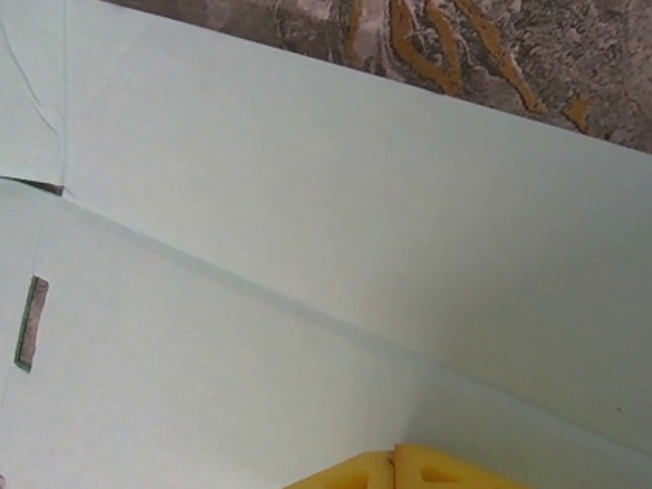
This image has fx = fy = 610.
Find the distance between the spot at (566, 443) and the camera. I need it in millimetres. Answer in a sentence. The spot at (566, 443) lies at roughly 84 millimetres from the camera.
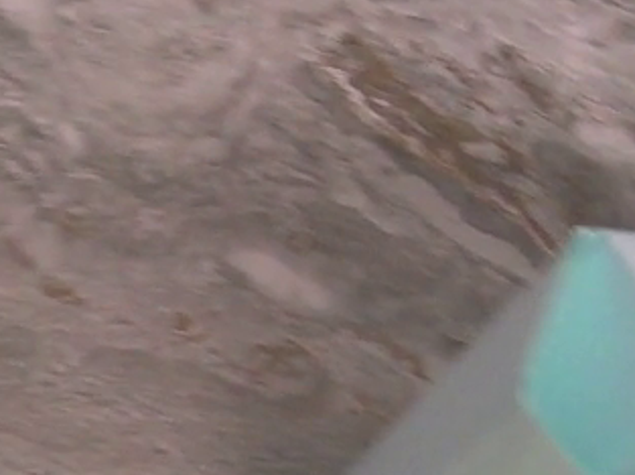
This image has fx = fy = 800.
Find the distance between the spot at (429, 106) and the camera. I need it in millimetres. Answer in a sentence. The spot at (429, 106) lies at roughly 285 millimetres from the camera.
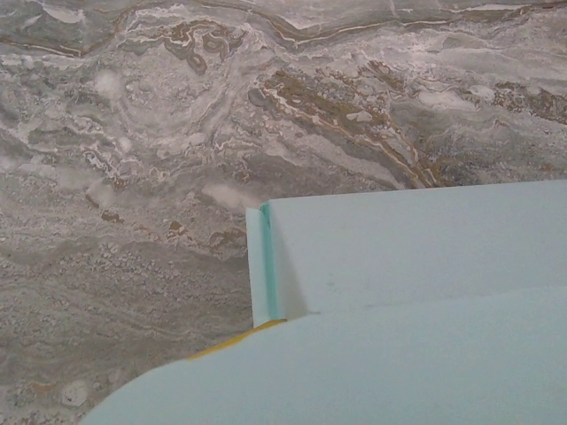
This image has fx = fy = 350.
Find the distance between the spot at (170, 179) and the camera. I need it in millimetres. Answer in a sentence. The spot at (170, 179) lies at roughly 193 millimetres from the camera.
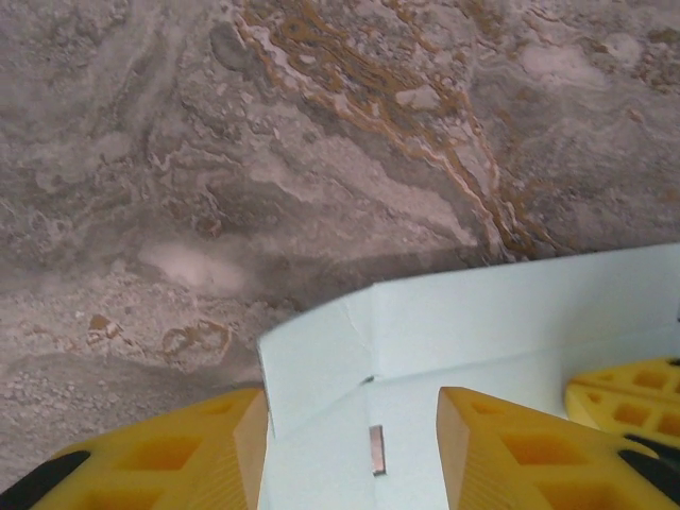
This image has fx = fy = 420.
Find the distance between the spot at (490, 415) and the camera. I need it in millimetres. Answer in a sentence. The spot at (490, 415) lies at roughly 75 millimetres from the camera.
